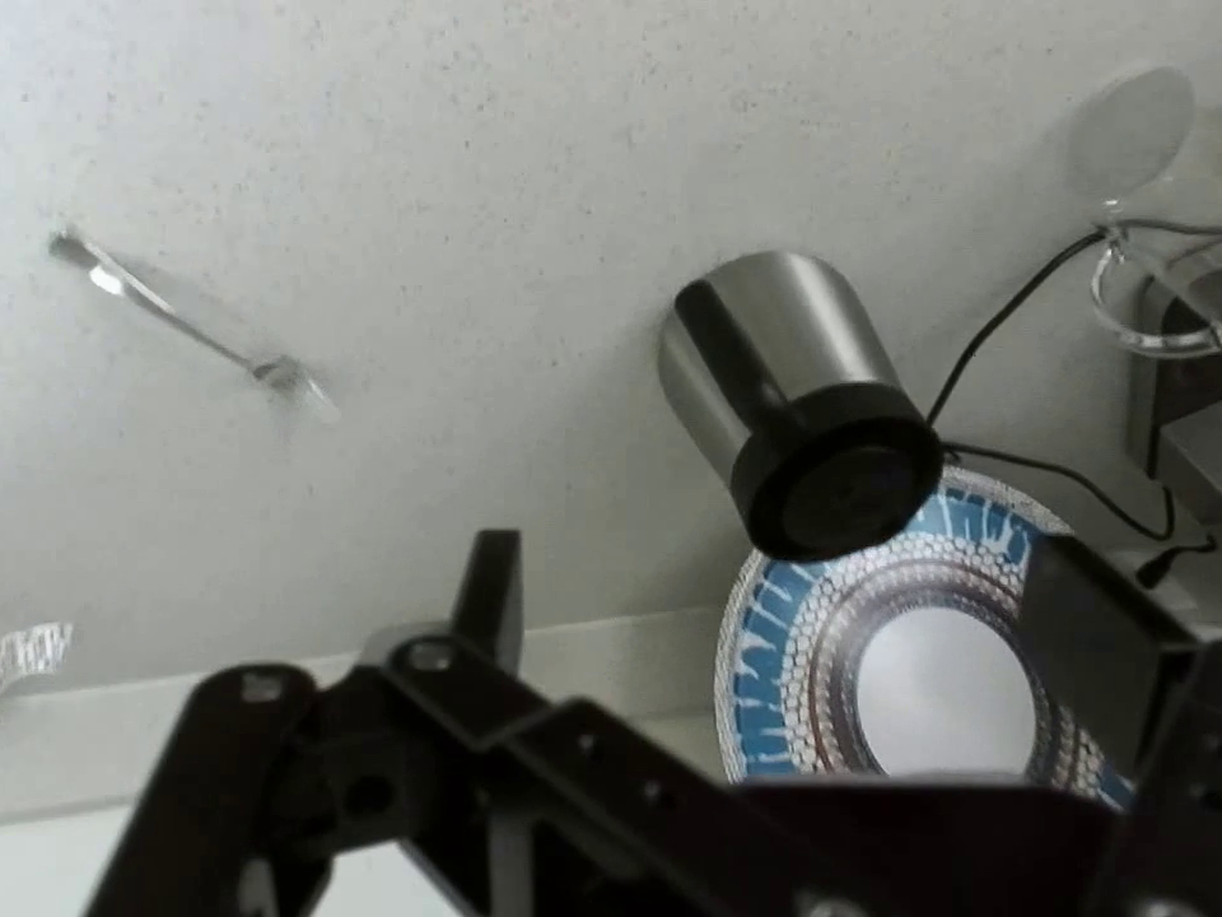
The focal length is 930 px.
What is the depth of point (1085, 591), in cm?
13.9
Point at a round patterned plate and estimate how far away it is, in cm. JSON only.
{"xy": [942, 688], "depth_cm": 82.0}
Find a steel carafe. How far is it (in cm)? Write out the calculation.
Position in the image: (791, 371)
Endpoints: (716, 268), (875, 545)
Size in the image = sqrt((875 - 716)**2 + (545 - 268)**2) = 319 px
Real size ~ 21.7 cm
Depth = focal length * real size / size in the image = 930 * 21.7 / 319 = 63.3 cm
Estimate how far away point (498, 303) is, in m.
0.633
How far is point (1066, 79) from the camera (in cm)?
61.0
